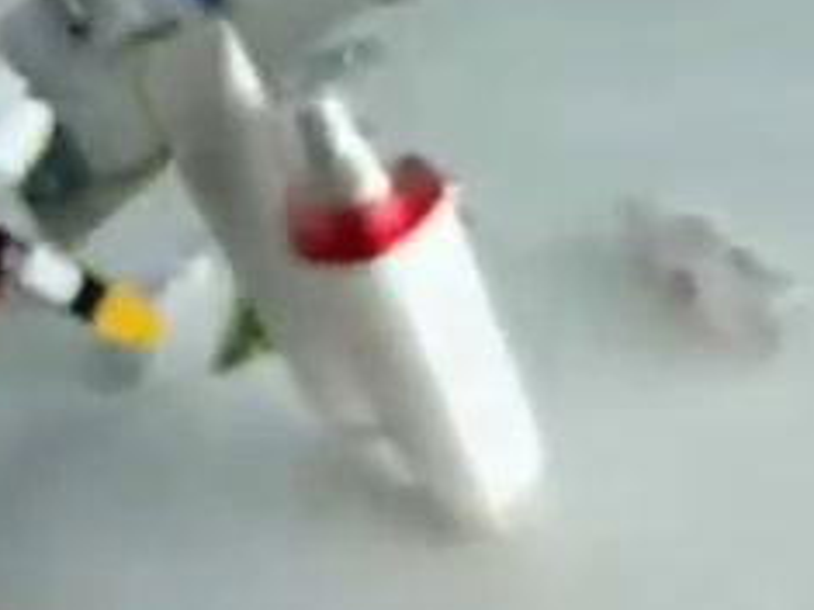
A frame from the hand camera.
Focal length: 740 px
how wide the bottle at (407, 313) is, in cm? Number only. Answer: 4.6
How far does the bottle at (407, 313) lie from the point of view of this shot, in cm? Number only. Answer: 20.0
